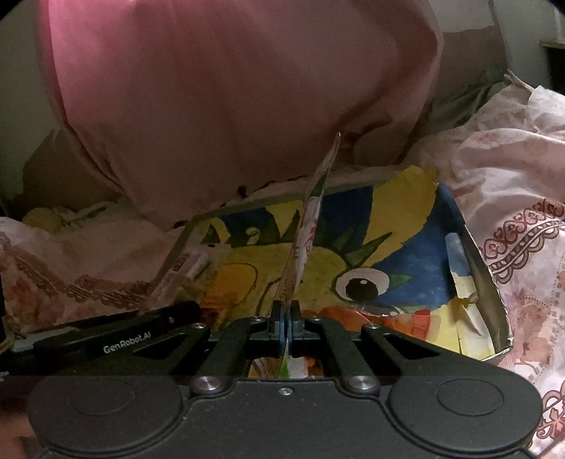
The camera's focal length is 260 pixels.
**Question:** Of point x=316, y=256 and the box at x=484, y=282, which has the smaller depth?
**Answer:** box at x=484, y=282

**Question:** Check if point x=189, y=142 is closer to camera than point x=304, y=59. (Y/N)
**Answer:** N.

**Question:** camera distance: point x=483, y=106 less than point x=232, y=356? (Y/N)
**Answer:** N.

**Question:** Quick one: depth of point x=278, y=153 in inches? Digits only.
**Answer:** 21.8

